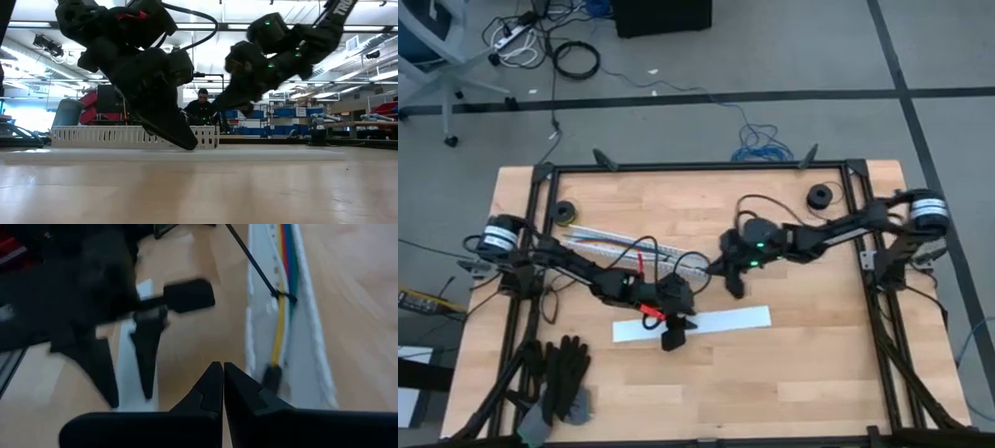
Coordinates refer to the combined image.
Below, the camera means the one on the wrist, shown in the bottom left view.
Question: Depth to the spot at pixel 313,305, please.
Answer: That's 19.8 cm.

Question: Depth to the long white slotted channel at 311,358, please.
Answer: That's 17.1 cm.

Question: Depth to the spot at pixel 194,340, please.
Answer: That's 23.4 cm.

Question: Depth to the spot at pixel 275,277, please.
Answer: That's 24.0 cm.

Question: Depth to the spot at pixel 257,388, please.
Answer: That's 7.5 cm.

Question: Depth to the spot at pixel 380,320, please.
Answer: That's 16.8 cm.

